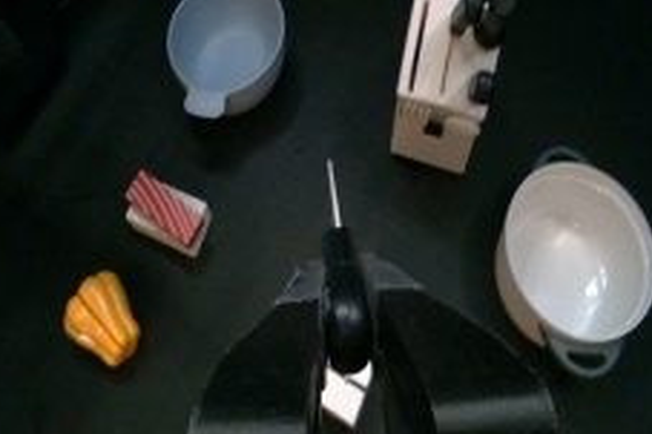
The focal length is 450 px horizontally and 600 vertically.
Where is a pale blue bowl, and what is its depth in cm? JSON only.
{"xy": [219, 38], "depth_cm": 51.6}
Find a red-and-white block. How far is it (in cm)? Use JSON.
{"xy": [168, 211], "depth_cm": 44.3}
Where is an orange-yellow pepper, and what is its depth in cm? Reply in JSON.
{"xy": [99, 314], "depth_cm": 40.9}
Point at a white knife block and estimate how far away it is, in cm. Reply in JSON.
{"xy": [440, 84], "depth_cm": 36.8}
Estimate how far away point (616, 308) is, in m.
0.375
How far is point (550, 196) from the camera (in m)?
0.409
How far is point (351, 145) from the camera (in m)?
0.487
